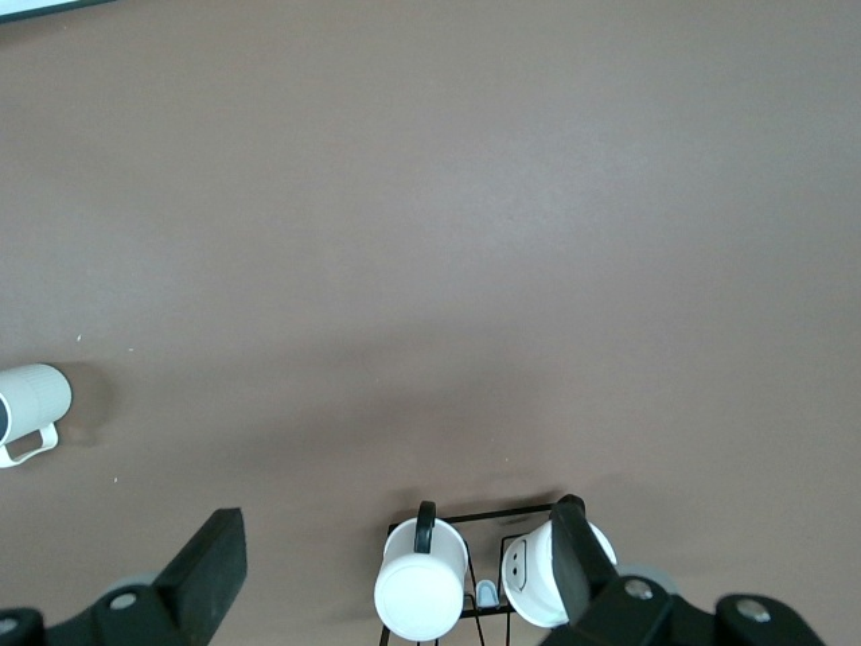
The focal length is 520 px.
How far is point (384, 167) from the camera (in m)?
0.585
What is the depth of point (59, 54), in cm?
58.5
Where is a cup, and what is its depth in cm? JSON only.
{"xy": [28, 403], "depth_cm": 57.2}
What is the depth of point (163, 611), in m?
0.102
